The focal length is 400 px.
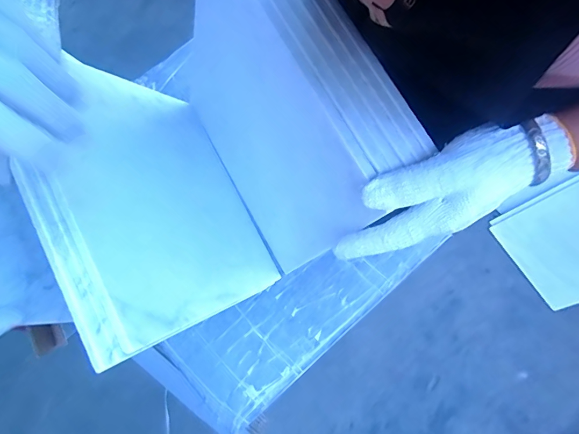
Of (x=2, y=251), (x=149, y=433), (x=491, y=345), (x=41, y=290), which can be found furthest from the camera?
(x=491, y=345)

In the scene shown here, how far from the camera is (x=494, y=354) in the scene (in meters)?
1.241

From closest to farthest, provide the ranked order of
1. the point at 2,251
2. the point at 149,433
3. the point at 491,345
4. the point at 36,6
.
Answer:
the point at 36,6 → the point at 2,251 → the point at 149,433 → the point at 491,345

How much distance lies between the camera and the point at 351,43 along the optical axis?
32.8 centimetres

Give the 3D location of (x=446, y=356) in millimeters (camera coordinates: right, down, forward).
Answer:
(467, 419, 1227)

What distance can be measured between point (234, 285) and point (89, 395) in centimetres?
90.6

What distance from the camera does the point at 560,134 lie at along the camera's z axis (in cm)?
28.0

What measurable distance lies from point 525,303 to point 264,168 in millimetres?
1153

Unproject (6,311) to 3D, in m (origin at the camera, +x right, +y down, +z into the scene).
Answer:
(-0.249, 0.083, 0.335)

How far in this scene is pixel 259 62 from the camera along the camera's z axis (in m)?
0.375

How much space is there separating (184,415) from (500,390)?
0.943 meters

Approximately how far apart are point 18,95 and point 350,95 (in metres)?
0.229

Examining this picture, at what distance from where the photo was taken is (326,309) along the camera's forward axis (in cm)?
58.8

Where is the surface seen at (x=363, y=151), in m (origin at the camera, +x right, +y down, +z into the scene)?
(0.056, -0.051, 0.311)

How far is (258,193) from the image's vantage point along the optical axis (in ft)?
1.769

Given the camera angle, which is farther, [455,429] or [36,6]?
[455,429]

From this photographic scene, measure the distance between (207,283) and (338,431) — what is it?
93.6 centimetres

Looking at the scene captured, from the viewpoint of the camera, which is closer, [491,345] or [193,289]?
[193,289]

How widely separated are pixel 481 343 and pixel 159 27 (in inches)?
60.41

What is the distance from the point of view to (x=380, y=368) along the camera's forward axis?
3.983 ft

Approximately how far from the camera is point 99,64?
51.47 inches

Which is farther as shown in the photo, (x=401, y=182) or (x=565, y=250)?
(x=565, y=250)

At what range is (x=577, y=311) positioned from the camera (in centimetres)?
131.7
